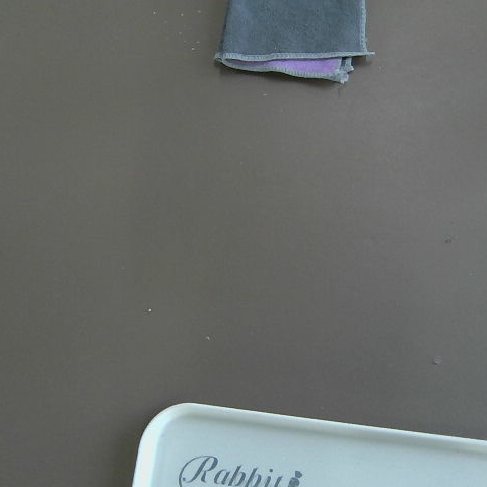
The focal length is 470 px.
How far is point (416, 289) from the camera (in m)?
0.363
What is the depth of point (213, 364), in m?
0.358
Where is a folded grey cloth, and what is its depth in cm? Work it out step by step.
Location: (293, 35)
Endpoints: (219, 42), (367, 42)
Apparent size = 367 - 219 = 148 px
Real size ≈ 13.2 cm
Depth = focal length · real size / apparent size = 470 · 13.2 / 148 = 41.9 cm
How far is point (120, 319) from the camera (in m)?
0.373
